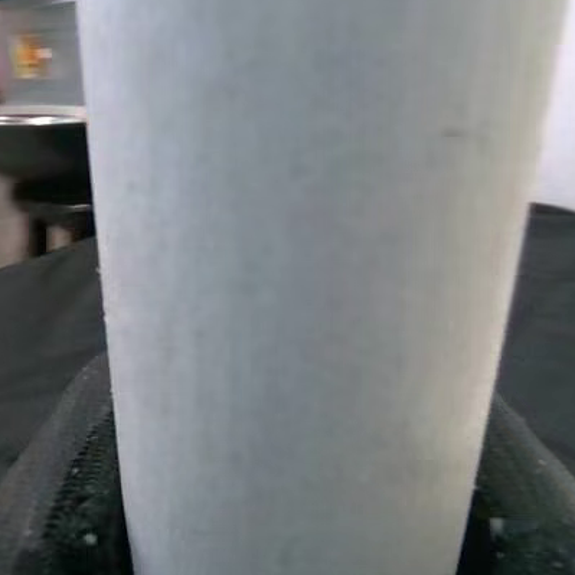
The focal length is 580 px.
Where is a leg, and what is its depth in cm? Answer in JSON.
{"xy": [316, 241], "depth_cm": 4.9}
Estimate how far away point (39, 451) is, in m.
0.068
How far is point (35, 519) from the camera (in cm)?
6.0
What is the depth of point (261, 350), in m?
0.051
